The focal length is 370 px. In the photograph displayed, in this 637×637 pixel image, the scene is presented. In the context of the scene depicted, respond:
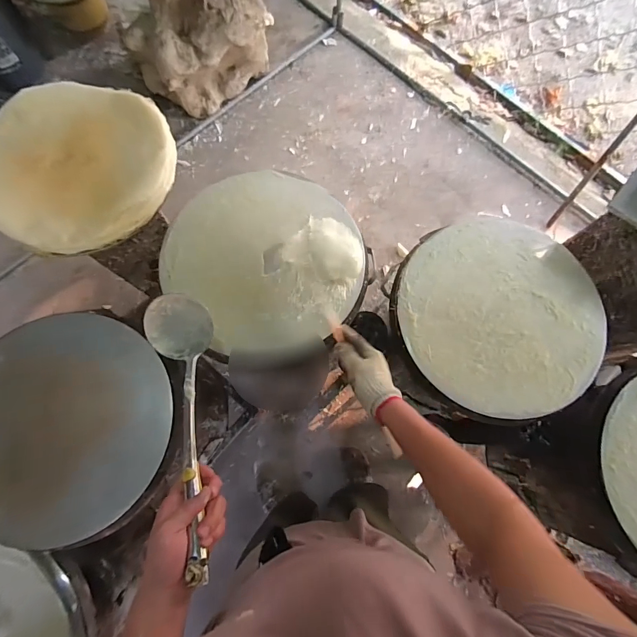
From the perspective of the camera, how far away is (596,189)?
1.729m

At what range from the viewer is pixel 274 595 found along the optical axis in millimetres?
325

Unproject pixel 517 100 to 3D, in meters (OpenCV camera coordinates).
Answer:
(1.068, -1.172, 2.003)

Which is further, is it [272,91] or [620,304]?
[272,91]

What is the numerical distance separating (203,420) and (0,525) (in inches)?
15.41

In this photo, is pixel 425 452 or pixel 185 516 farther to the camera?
pixel 425 452

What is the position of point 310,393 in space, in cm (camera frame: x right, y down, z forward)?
(-3.1, 29.6, 147.2)

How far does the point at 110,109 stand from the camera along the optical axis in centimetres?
79.9

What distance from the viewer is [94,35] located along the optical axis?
6.788ft

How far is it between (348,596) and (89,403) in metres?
0.622

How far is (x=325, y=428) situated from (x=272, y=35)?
2033mm

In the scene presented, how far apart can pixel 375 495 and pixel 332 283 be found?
0.672 metres

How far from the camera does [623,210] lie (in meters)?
0.693

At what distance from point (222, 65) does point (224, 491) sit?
1.887m

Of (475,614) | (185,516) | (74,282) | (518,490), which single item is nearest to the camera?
(475,614)

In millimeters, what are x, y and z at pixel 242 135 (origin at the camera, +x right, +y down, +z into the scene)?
(-371, -896, 1828)

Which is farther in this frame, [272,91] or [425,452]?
[272,91]

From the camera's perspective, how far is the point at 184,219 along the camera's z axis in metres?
0.739

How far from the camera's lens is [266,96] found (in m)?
1.887

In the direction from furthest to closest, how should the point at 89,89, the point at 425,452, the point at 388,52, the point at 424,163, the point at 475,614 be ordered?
1. the point at 388,52
2. the point at 424,163
3. the point at 89,89
4. the point at 425,452
5. the point at 475,614

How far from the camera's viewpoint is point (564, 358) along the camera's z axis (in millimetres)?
689

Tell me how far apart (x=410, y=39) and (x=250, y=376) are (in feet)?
6.803

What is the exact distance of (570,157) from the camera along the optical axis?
1.852m
